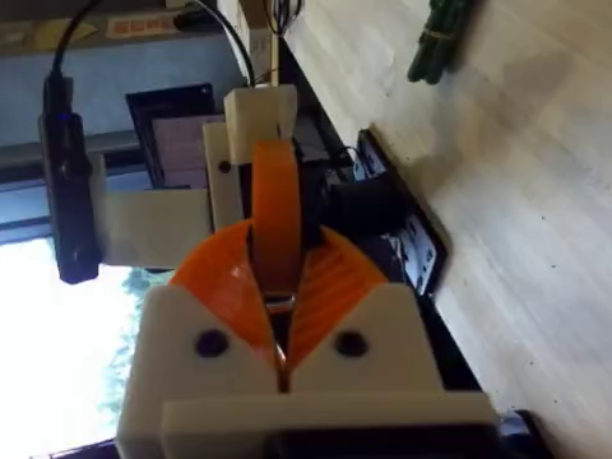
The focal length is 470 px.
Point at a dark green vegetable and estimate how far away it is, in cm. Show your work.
Position in the image: (439, 37)
Edge pixels: (420, 34), (458, 46)
Apparent size = √((458 - 420)² + (46 - 34)²) = 40 px
Physical size ≈ 3.0 cm
Distance from the camera = focal length × physical size / apparent size = 470 × 3.0 / 40 = 35.2 cm
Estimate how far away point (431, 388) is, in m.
0.118
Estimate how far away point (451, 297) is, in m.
0.413
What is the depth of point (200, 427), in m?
0.101
